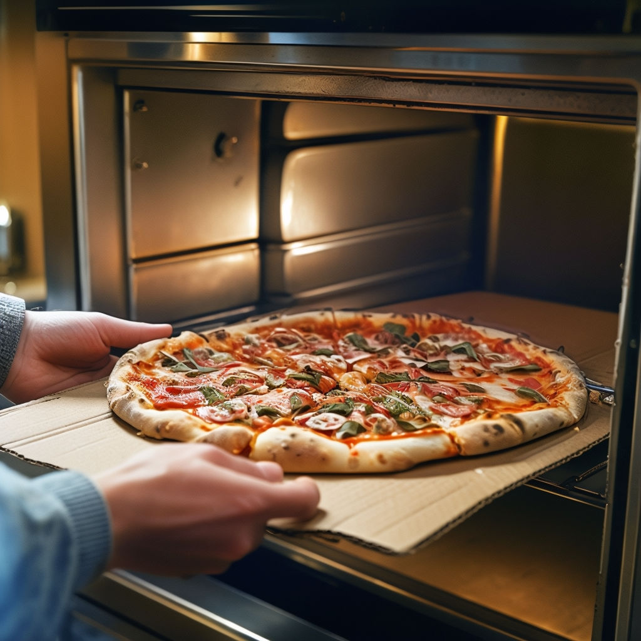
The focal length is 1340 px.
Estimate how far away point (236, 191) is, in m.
1.256
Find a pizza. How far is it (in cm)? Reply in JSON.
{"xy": [348, 390], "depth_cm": 106.4}
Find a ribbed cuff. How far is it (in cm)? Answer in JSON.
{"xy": [82, 521], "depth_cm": 71.1}
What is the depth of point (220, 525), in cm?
75.9
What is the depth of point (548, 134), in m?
1.413
